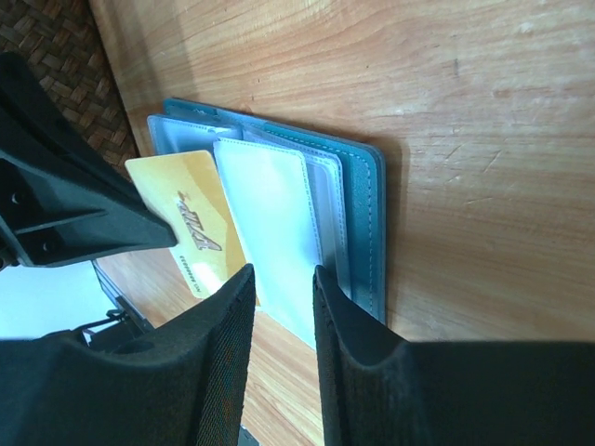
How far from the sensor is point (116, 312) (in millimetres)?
660

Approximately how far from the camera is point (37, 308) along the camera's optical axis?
0.79 metres

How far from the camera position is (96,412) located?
0.132 ft

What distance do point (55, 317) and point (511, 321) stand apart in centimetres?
91.8

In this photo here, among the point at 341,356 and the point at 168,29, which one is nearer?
the point at 341,356

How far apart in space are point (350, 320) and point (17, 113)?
19.4 cm

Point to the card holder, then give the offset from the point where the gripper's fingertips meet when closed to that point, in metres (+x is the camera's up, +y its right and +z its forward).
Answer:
(367, 186), offset (0.029, 0.026, -0.032)

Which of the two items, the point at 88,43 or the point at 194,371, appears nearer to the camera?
the point at 194,371

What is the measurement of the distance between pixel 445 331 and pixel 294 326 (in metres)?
0.08

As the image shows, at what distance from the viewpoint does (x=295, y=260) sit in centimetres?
15.9

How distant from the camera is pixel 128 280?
0.57 metres

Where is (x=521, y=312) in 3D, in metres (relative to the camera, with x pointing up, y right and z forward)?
(-0.023, 0.057, 0.100)

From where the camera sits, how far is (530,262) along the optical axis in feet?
0.31

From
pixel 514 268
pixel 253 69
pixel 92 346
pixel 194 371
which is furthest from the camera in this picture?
pixel 92 346

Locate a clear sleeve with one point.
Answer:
(268, 214)

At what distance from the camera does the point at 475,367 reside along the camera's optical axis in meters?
0.03

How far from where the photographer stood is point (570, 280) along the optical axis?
0.09m

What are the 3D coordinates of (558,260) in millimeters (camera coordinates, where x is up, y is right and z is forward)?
(-8, 58, 88)
